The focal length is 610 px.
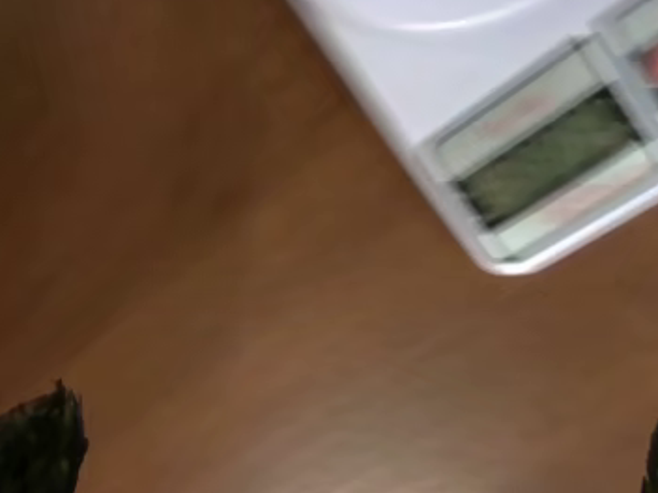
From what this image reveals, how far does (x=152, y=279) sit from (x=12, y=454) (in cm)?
23.4

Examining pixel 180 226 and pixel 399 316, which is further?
pixel 180 226

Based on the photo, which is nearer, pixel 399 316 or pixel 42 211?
pixel 399 316

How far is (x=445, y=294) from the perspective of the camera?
25.4 centimetres

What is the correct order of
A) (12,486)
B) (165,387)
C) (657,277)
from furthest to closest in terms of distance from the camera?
(165,387), (657,277), (12,486)

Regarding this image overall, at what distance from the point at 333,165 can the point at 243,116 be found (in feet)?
0.15

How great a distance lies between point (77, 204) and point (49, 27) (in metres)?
0.09

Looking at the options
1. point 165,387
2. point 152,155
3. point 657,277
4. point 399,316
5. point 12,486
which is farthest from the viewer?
point 165,387

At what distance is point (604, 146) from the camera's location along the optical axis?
0.660 ft

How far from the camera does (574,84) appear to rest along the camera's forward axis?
7.76 inches

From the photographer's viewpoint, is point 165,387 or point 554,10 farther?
point 165,387

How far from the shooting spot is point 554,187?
0.692ft

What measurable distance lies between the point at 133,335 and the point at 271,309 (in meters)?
0.08

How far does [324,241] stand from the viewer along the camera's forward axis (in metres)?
0.27

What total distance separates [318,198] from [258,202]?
0.03 metres

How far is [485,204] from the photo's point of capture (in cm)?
22.0

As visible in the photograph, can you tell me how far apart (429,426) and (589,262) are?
0.10m

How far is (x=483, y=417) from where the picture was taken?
261 mm

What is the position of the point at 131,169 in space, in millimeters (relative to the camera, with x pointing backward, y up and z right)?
(-299, 38, -94)

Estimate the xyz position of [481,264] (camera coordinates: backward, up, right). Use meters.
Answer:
(-0.245, -0.007, 0.062)

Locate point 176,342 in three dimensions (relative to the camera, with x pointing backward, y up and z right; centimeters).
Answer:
(-31.3, -4.8, -7.6)

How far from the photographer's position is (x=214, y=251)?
292 millimetres

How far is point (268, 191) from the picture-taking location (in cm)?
27.4
